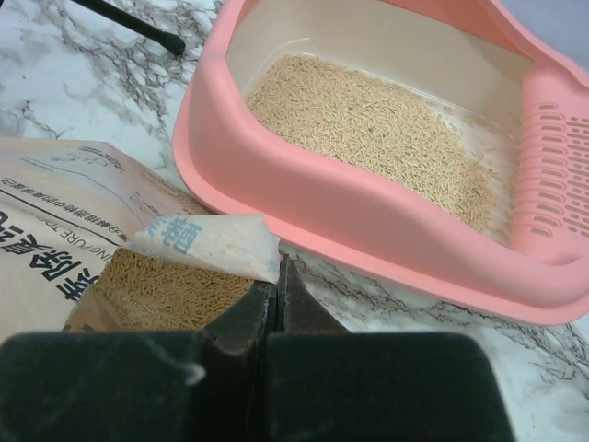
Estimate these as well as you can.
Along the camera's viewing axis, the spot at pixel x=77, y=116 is 365 mm out.
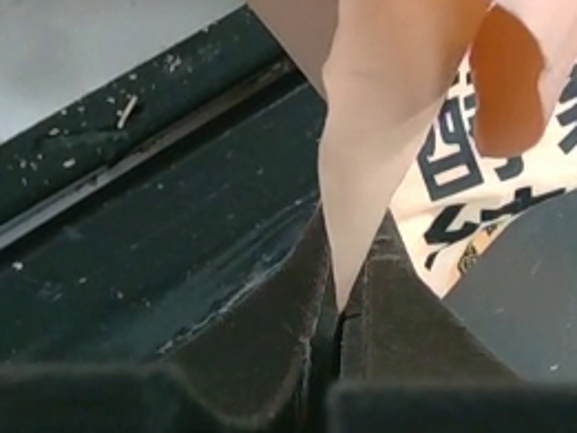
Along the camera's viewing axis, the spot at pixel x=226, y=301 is 315 mm out.
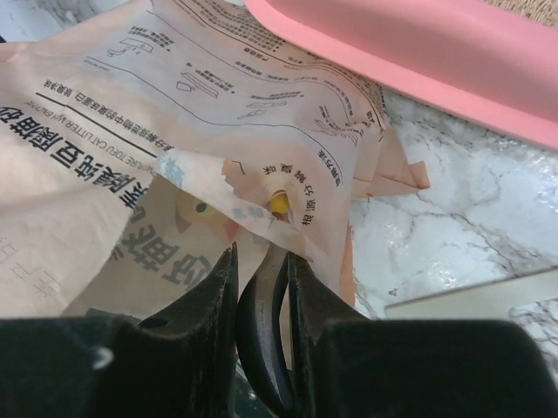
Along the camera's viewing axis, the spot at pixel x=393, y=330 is 33 mm out.
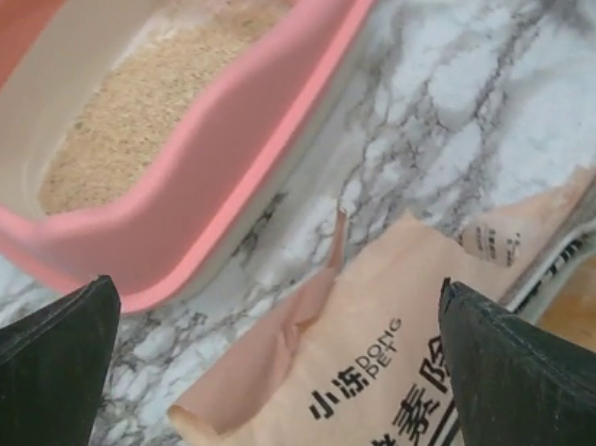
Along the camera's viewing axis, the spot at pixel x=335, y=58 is 413 mm out.
